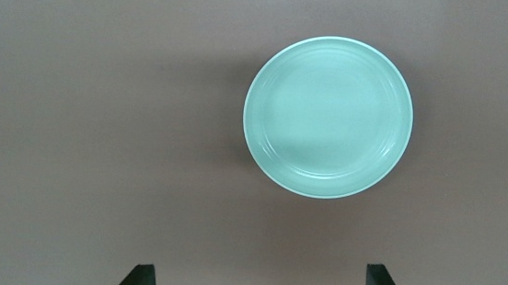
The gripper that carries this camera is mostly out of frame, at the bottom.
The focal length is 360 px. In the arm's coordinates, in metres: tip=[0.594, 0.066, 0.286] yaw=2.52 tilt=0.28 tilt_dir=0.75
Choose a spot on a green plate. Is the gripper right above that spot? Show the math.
Green plate: at (328, 117)
Spot straight below the gripper: (288, 104)
Gap right in the image ≈ 0.048 m
Gap up in the image ≈ -0.017 m
Image right, in the arm's axes = (cos(yaw), sin(yaw)) = (cos(2.52), sin(2.52)) = (-0.813, 0.582)
Image up, in the arm's axes = (-sin(yaw), cos(yaw)) = (-0.582, -0.813)
Move = gap right × image right + gap up × image up = 0.048 × (-0.813, 0.582) + (-0.017) × (-0.582, -0.813) = (-0.029, 0.042) m
Target = tip + move = (0.594, 0.066) + (-0.029, 0.042) = (0.565, 0.108) m
Length of the move = √((-0.029)² + 0.042²) = 0.051 m
Lined up (within 0.02 m)? 0.051 ≥ 0.02, so no
